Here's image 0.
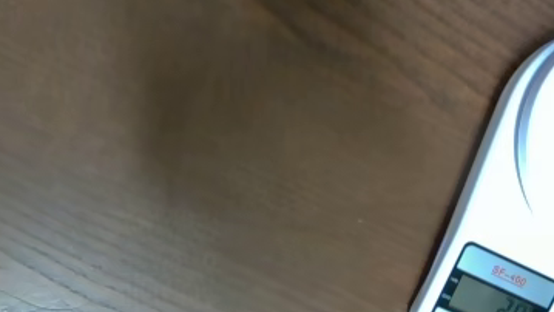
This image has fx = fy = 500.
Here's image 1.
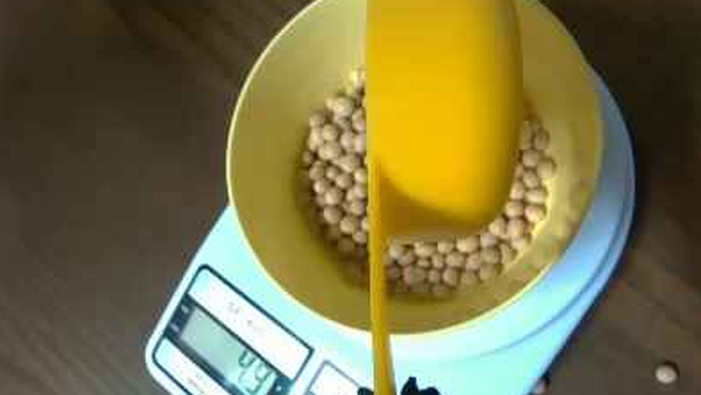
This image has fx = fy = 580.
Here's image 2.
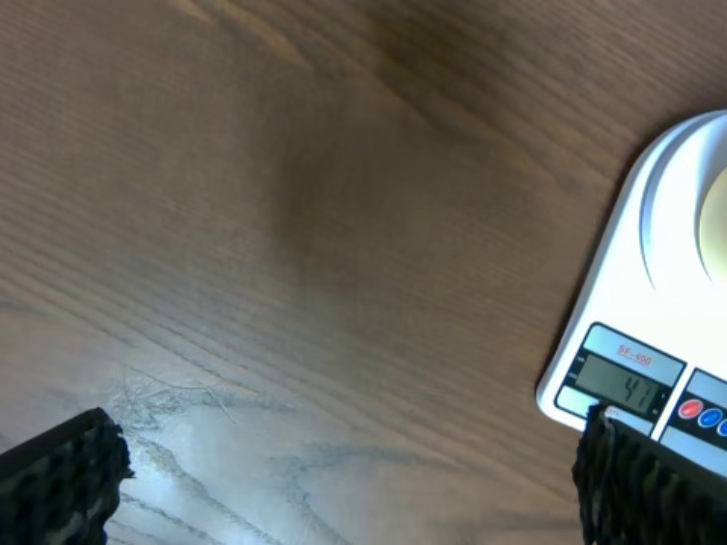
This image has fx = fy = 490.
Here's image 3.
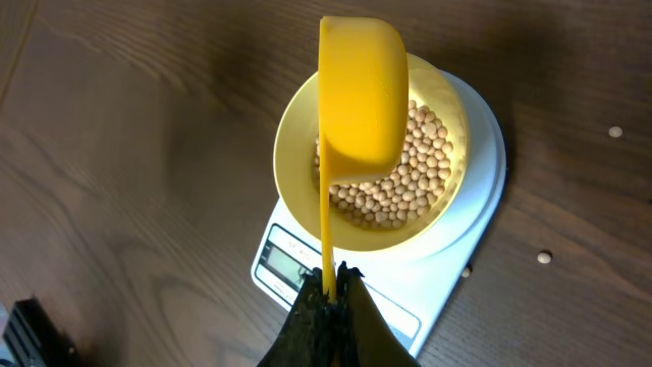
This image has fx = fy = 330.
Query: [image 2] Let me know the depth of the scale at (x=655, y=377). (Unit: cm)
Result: 28.9 centimetres.
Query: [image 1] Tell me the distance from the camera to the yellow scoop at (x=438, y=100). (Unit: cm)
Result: 10.5 centimetres.
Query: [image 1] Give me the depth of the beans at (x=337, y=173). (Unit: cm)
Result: 21.4 centimetres.
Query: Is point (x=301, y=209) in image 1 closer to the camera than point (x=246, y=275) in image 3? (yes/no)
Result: Yes.
